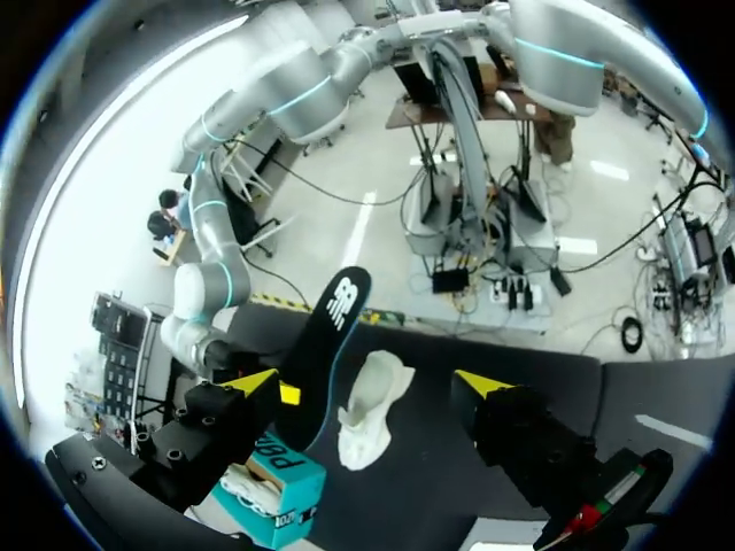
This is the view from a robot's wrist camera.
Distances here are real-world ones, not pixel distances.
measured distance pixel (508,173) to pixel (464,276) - 64 centimeters
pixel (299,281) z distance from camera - 188 centimeters
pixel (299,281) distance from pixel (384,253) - 73 centimeters
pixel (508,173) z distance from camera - 109 centimeters
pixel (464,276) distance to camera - 119 centimeters
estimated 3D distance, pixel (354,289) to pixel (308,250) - 178 centimeters
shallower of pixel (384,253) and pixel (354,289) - pixel (354,289)
